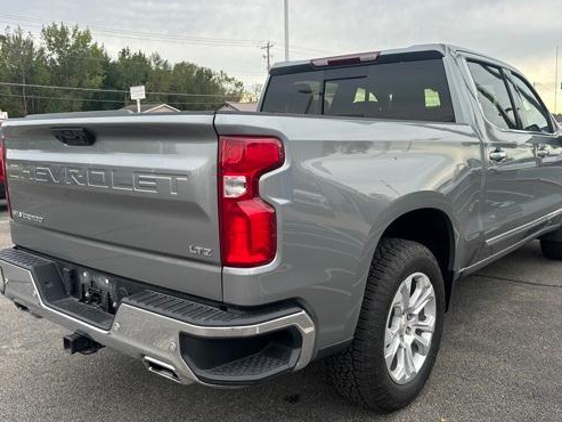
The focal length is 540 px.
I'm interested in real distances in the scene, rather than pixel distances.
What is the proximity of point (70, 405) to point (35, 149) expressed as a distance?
4.51ft

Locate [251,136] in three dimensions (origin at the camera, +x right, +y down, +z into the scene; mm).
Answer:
(-105, -268, 1969)

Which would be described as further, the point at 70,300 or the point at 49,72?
the point at 49,72

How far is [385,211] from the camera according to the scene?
2462 millimetres

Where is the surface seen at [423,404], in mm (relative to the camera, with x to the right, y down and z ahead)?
(752, 1020, 2827)

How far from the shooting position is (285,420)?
2.74 meters

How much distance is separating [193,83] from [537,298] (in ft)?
253

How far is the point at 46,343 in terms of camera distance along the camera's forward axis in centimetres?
382

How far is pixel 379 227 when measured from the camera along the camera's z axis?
243 cm

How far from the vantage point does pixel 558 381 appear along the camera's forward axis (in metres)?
3.00

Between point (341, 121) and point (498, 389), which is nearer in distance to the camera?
point (341, 121)

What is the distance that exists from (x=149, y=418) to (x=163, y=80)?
2961 inches

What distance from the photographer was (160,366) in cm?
213

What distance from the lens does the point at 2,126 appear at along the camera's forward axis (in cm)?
313

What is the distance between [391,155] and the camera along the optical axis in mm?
2547

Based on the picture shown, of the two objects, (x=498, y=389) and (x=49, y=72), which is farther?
(x=49, y=72)

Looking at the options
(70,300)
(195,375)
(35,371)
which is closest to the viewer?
(195,375)

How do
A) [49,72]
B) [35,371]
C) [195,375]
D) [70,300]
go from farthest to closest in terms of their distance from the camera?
[49,72], [35,371], [70,300], [195,375]

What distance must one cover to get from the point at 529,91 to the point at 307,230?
135 inches

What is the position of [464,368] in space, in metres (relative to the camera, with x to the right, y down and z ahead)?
(1.10, 0.95, 3.20)

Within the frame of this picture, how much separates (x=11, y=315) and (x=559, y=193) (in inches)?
189

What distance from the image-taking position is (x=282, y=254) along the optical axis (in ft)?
6.65

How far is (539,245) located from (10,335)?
5438 millimetres
